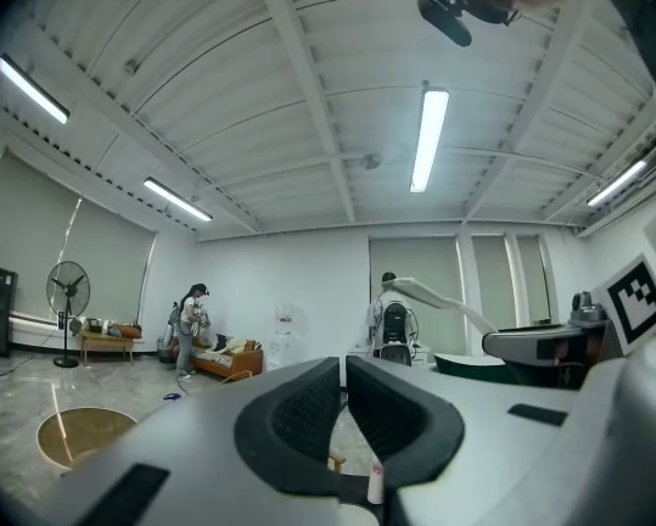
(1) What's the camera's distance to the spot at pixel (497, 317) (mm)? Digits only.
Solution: 2176
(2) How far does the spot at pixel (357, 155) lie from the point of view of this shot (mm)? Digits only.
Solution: 1596
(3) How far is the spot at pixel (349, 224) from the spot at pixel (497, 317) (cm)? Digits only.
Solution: 283.1
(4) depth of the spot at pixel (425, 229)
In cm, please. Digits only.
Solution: 279.4
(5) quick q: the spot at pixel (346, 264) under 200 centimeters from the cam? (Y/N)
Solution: N.
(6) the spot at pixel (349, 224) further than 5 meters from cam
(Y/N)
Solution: N.
